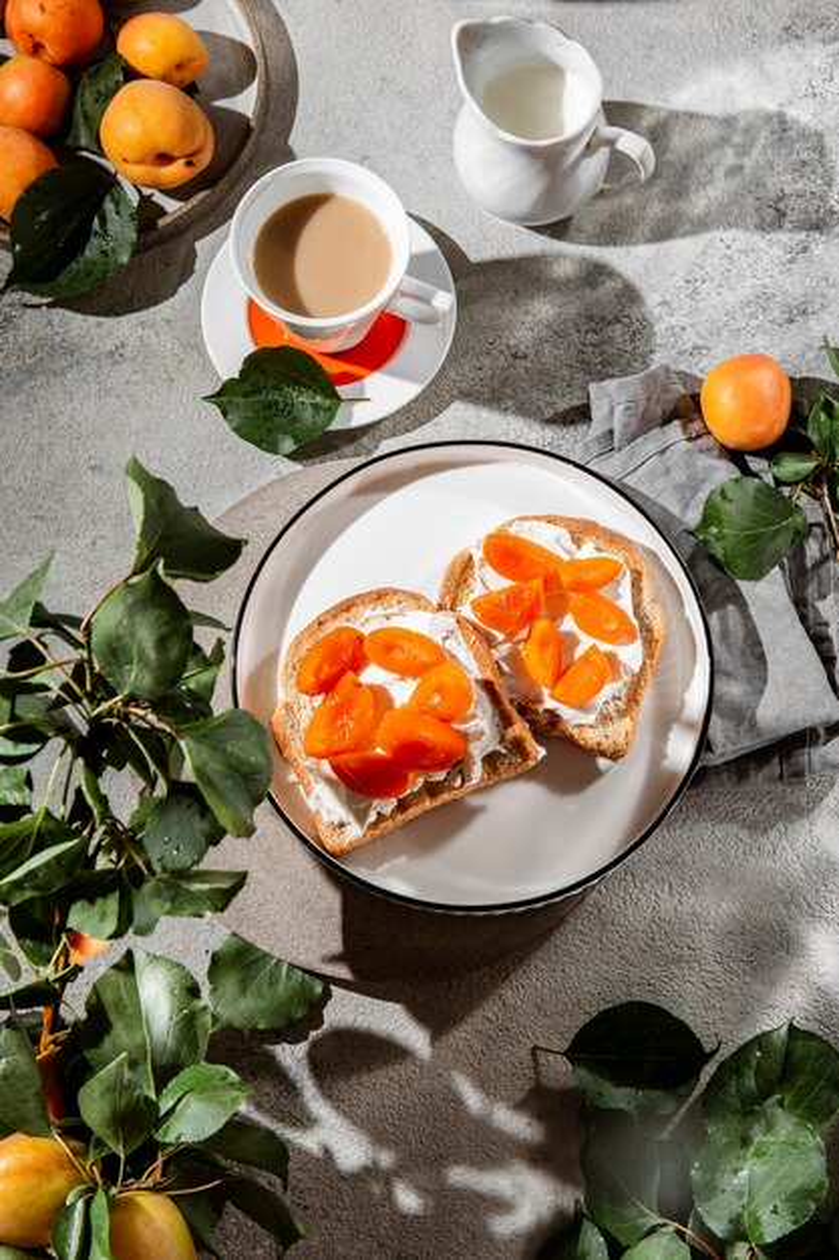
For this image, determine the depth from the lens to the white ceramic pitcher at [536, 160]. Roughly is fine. Approximately 111 cm.
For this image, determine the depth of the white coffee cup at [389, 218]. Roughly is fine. Approximately 113 cm.
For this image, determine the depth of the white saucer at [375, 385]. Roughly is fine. Approximately 114 cm.
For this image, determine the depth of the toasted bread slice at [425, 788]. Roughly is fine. Approximately 108 cm.
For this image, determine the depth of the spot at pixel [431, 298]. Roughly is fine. Approximately 113 cm.
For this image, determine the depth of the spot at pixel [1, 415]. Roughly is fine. Approximately 118 cm.
